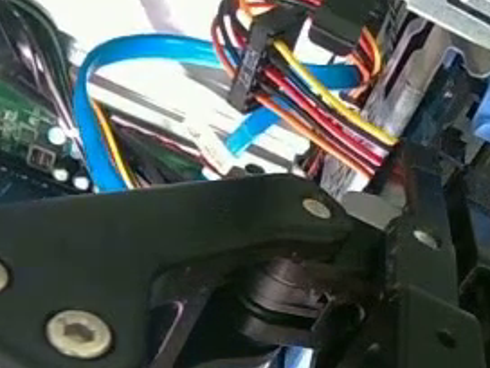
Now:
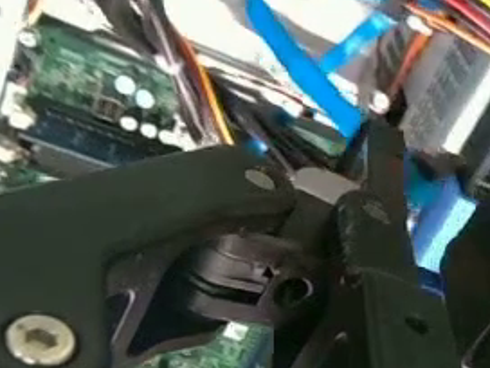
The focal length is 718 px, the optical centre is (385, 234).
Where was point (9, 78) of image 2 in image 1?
out of view
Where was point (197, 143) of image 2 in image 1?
hidden
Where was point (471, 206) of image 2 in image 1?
hidden
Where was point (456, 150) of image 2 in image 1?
hidden
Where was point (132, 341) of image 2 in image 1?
on the gripper
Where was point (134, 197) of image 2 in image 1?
on the gripper
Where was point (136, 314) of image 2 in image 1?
on the gripper
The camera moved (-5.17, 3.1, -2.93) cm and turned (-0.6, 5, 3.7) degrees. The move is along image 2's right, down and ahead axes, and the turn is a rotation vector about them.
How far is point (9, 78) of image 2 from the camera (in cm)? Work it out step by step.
In image 1: out of view, so can't triangulate
Depth ≈ 31.6 cm
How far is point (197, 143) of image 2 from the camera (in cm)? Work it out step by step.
In image 1: hidden, so can't triangulate
Depth ≈ 30.5 cm
